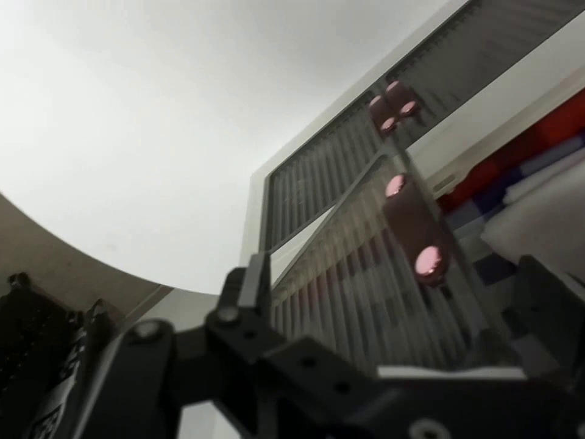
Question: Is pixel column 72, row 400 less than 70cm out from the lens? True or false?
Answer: false

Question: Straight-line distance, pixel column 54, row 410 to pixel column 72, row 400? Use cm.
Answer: That's roughly 6.8cm.

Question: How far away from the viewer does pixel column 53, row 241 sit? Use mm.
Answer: That's 1705mm.

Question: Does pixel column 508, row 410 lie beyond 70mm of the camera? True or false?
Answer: true

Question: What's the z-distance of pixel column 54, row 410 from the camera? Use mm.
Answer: It's 1549mm away.

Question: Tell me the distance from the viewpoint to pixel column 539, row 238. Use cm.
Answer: The camera is 33.7cm from pixel column 539, row 238.

